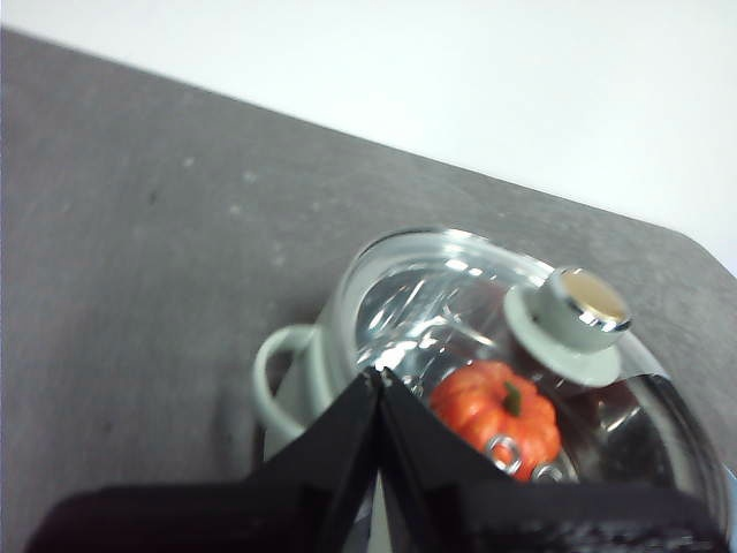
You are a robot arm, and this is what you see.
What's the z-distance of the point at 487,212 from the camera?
About 31 inches.
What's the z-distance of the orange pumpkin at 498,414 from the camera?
About 12 inches.
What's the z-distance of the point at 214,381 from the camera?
About 15 inches.
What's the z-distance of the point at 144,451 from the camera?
About 12 inches.
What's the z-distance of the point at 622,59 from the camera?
About 31 inches.
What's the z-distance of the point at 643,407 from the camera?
About 14 inches.
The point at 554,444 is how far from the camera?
About 13 inches.
